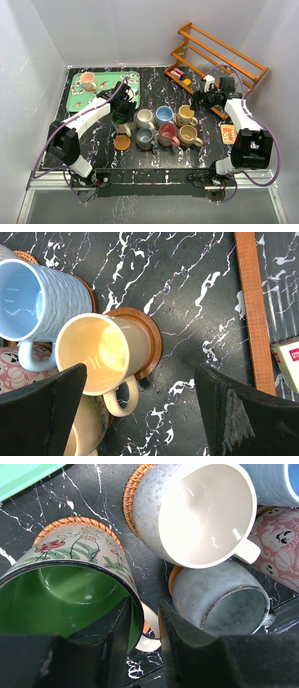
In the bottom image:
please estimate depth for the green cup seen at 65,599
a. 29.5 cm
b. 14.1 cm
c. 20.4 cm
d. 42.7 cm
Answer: c
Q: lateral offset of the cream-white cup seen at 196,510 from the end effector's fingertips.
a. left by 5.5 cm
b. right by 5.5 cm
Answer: b
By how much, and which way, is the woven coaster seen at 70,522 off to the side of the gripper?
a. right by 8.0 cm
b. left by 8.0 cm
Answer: b
